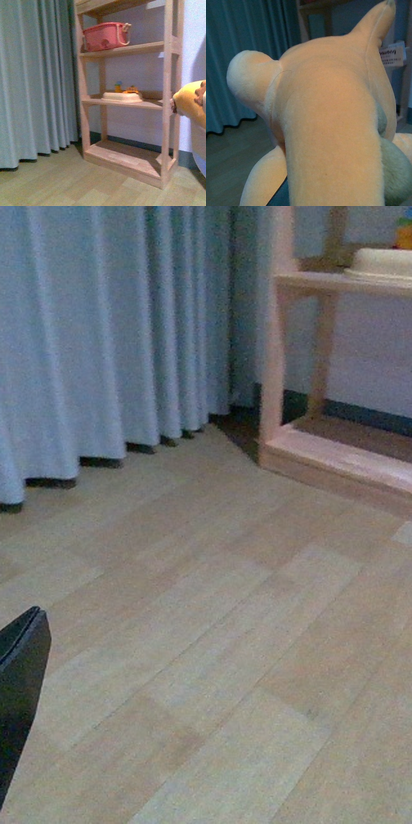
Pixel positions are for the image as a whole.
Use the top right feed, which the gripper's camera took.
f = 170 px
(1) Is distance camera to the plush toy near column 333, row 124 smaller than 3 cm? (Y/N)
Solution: N
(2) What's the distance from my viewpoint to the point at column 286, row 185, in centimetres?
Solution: I'd say 6.2 cm.
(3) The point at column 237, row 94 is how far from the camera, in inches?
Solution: About 4.9 in from the camera.
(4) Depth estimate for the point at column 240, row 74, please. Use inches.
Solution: Maybe 4.8 in.
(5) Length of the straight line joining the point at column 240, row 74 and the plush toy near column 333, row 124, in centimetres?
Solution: 9.0 cm or so.
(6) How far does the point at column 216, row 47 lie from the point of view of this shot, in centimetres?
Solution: The point at column 216, row 47 sits about 107.9 cm away.
